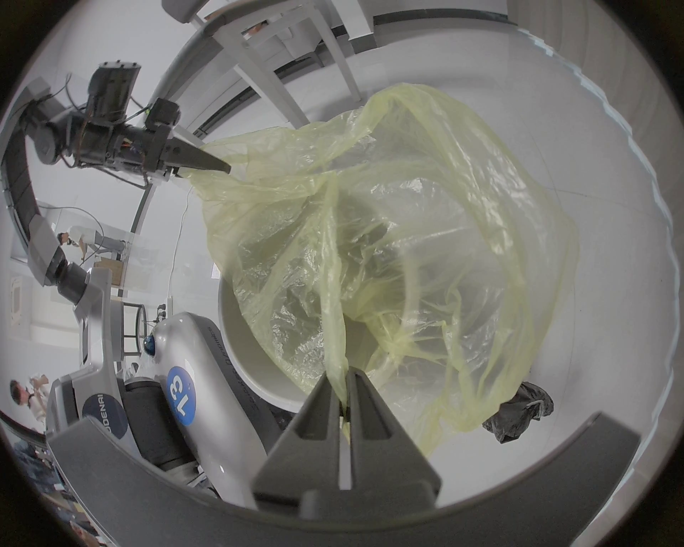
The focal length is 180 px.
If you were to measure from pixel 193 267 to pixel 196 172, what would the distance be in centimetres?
78.2

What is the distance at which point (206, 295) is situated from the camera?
0.631 metres

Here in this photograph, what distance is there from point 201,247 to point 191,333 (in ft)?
2.094

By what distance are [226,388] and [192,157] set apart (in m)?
0.293

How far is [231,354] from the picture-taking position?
0.177 m

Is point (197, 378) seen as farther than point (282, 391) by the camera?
Yes

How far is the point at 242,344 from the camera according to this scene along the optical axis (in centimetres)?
19.3

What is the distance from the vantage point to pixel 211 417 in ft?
0.609

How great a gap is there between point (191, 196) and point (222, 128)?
0.646 m

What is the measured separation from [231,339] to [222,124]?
176.6cm

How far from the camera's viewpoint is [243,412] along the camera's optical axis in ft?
0.661

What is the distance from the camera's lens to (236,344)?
0.187 m

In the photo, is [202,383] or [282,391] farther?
[202,383]

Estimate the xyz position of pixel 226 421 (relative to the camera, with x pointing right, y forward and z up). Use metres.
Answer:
(-0.158, 0.186, -0.204)

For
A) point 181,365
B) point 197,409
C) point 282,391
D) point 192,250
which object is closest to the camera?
point 282,391

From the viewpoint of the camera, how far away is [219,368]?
23.2 cm

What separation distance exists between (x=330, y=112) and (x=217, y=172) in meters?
0.637

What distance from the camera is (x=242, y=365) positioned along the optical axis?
173mm

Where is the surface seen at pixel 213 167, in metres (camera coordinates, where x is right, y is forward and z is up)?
(-0.137, 0.157, 0.114)

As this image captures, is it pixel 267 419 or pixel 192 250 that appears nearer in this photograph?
pixel 267 419

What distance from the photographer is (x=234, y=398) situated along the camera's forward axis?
0.210 m

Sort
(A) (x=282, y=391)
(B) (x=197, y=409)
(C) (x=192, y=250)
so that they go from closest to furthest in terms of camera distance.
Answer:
1. (A) (x=282, y=391)
2. (B) (x=197, y=409)
3. (C) (x=192, y=250)

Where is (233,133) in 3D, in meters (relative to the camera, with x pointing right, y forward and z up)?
(-0.681, 0.890, 0.890)
